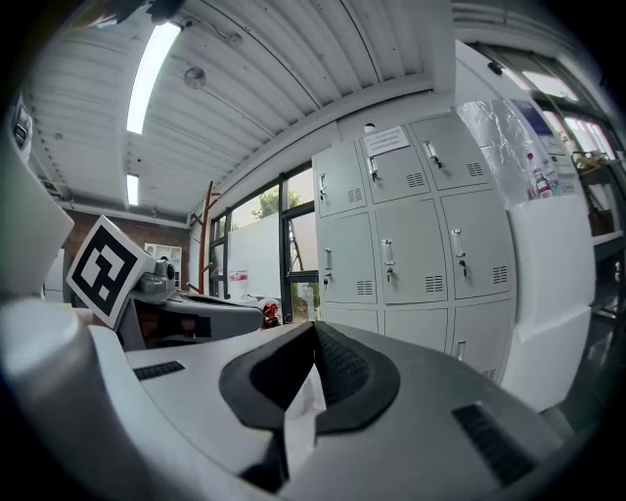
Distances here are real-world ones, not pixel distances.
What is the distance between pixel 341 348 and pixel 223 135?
2.45 metres

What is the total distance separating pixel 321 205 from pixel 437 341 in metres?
0.85

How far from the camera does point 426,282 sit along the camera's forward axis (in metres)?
0.50

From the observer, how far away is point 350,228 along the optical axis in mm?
701

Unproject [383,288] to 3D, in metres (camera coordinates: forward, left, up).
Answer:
(0.590, -0.297, -0.168)

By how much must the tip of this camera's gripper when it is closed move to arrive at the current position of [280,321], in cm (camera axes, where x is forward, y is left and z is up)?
(165.1, 43.5, -87.3)

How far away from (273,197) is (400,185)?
2068 millimetres

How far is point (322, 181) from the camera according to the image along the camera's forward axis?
0.82 m

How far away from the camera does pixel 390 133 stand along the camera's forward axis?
61.2 cm

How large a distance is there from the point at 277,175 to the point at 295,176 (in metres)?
0.36

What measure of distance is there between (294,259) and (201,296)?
5.805 ft

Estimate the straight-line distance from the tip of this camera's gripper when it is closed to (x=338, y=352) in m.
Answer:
0.04

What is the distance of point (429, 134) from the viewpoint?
0.50 metres

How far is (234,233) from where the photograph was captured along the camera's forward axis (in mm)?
2783

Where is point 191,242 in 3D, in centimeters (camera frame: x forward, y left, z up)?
(367.4, 370.2, 21.1)

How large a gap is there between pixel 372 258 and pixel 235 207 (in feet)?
10.37

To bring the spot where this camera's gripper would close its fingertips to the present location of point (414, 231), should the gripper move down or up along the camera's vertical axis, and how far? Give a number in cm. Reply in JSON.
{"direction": "up", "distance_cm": 12.7}

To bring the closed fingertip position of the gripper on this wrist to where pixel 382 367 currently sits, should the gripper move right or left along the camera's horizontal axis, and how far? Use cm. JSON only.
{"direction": "right", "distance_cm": 3.4}

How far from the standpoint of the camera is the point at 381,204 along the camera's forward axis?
0.63m

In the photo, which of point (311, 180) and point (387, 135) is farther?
point (311, 180)

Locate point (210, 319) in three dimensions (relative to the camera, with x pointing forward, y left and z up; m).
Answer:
(0.108, 0.092, -0.062)

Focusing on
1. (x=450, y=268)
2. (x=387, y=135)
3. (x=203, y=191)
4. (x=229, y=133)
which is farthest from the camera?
(x=203, y=191)

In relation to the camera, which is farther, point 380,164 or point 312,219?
point 312,219

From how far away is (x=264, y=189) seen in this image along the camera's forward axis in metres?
2.36

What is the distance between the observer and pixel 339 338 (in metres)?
0.07

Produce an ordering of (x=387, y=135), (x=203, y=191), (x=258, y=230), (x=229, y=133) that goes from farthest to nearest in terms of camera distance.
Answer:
(x=203, y=191)
(x=258, y=230)
(x=229, y=133)
(x=387, y=135)

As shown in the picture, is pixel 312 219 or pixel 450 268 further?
pixel 312 219
